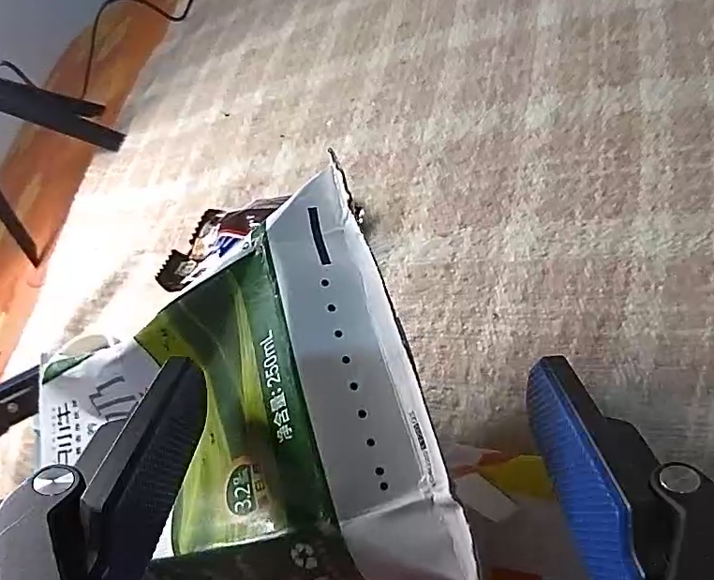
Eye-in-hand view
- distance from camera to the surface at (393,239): 192 millimeters
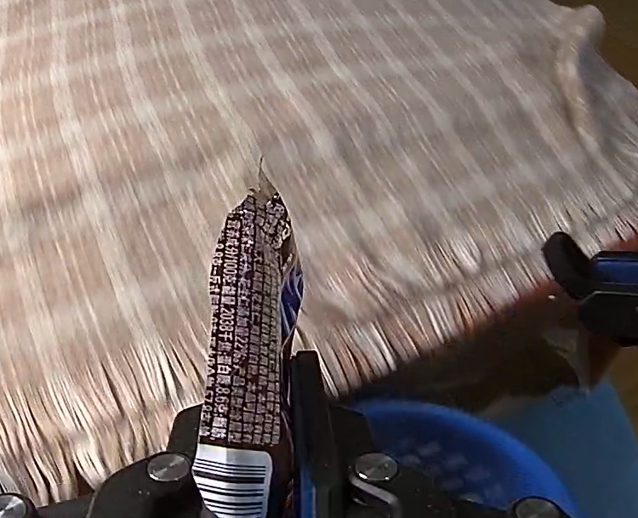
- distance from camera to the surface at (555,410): 536 millimeters
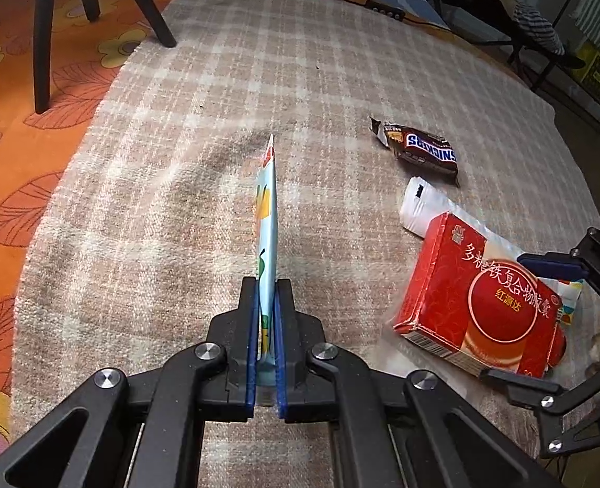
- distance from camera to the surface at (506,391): 176 millimeters
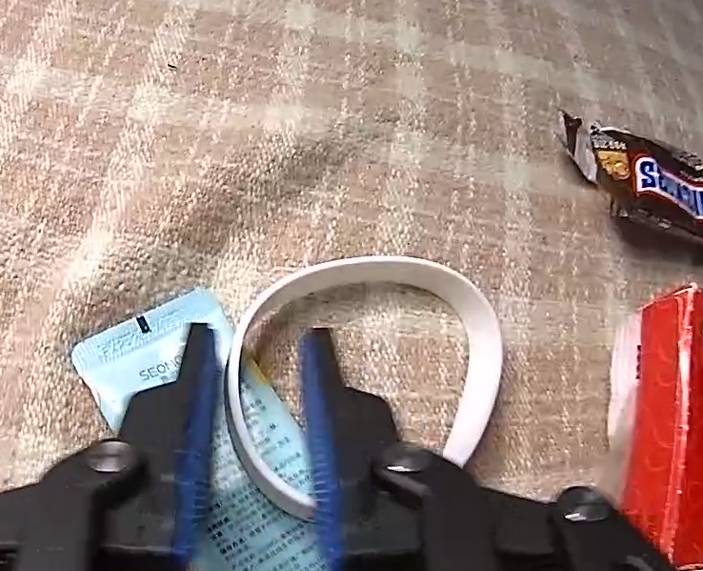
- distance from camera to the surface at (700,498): 125 millimeters
